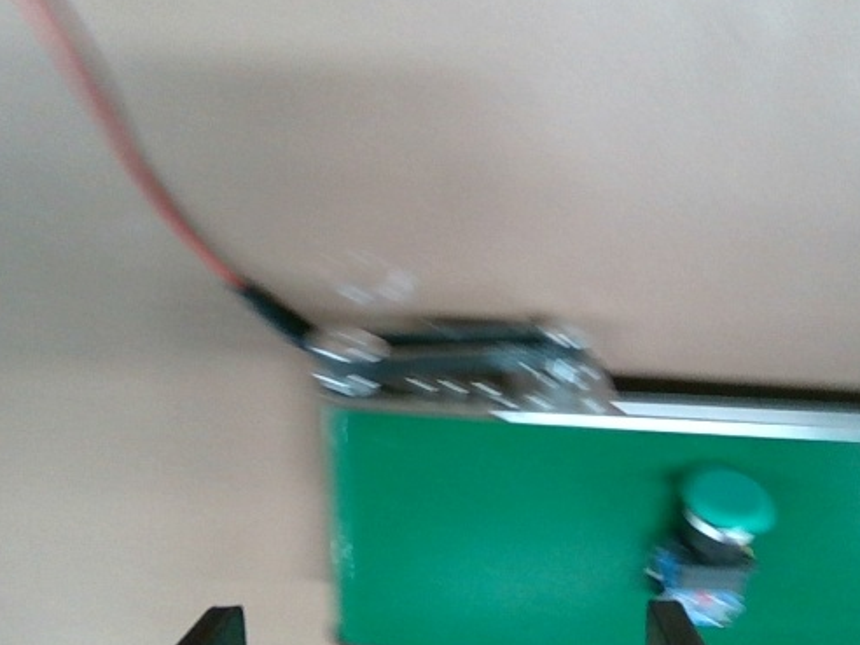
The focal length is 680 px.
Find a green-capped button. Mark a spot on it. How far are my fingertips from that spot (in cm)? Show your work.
Where the fingertips would meet: pixel (450, 618), depth: about 16.4 cm
Green-capped button: pixel (726, 499), depth: about 31.8 cm
Forward = object depth - fingertip depth = 31.8 - 16.4 = 15.4 cm
Right of the fingertips: about 12.0 cm
Down from the fingertips: about 0.2 cm
Total distance = sqrt(forward^2 + right^2 + down^2) = sqrt(15.4^2 + 12.0^2 + 0.2^2) = 19.5 cm
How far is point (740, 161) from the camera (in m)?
0.325
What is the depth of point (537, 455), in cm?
31.3
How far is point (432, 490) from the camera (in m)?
0.321
